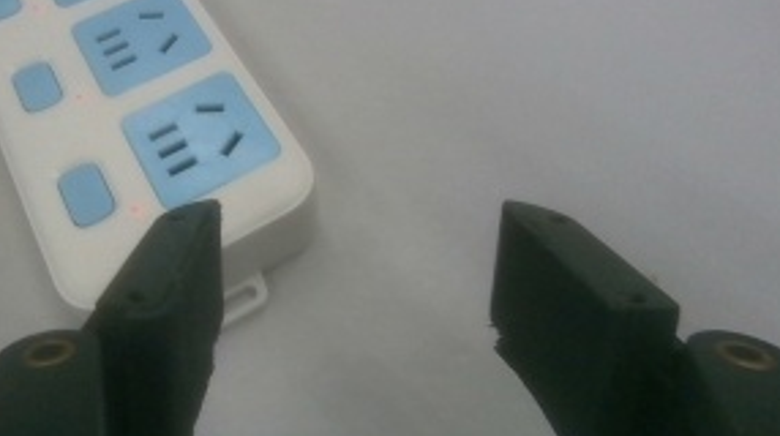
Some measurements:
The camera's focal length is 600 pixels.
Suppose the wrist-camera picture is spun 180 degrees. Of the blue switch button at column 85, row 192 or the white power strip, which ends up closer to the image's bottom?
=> the white power strip
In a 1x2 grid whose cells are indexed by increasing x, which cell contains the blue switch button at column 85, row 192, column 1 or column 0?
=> column 0
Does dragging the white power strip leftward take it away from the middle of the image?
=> yes
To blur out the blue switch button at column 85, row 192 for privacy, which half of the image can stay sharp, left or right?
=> right
